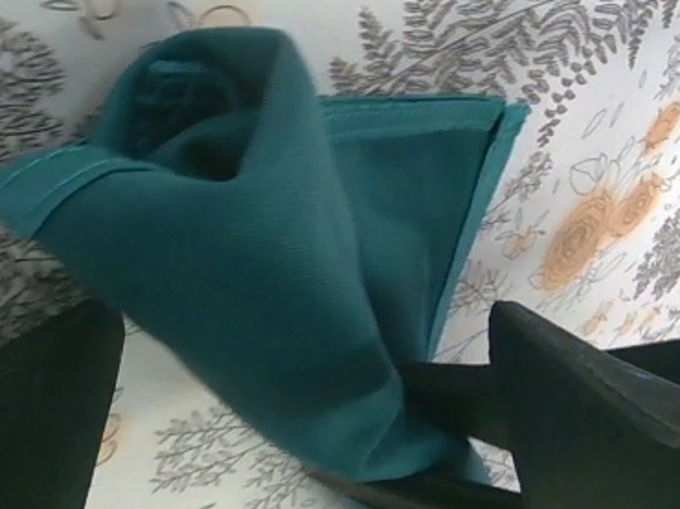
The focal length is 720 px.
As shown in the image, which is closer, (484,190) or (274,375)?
(274,375)

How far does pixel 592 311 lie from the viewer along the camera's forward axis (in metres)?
0.339

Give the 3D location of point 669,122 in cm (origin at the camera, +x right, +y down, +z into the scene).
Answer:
(12.9, -5.2, 28.5)

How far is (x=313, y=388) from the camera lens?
13.9 cm

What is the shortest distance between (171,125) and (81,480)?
0.065 metres

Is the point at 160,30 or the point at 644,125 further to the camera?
the point at 644,125

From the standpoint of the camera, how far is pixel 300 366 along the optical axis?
134mm

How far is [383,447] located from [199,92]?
91mm

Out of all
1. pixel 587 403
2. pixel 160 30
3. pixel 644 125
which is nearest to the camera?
pixel 587 403

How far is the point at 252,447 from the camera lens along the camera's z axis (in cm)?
21.2

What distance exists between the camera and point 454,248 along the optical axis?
0.216 m

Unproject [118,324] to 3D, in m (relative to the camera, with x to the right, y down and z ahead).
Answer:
(-0.047, 0.015, 0.152)

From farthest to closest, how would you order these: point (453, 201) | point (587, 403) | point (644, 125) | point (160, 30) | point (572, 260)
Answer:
point (572, 260), point (644, 125), point (453, 201), point (160, 30), point (587, 403)

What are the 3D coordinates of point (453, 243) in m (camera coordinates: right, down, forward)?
(0.033, -0.003, 0.214)

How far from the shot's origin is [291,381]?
0.442 feet

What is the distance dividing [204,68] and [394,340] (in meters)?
0.099

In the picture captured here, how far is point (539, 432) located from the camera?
119mm

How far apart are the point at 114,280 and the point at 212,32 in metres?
0.048

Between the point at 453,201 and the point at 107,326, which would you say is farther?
the point at 453,201

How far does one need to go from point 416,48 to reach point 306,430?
91mm

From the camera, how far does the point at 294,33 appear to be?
14.4cm

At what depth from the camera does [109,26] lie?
118 millimetres

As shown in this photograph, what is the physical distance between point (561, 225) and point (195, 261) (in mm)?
190
